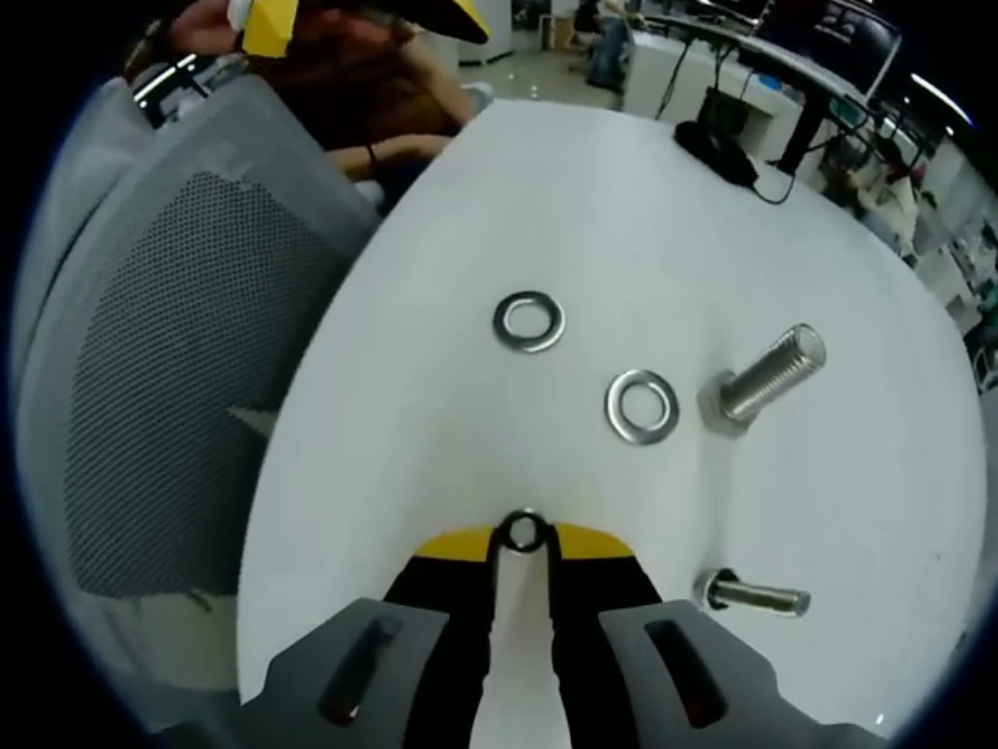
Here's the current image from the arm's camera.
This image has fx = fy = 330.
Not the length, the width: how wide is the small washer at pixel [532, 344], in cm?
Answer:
3.6
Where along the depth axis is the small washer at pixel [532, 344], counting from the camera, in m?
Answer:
0.158
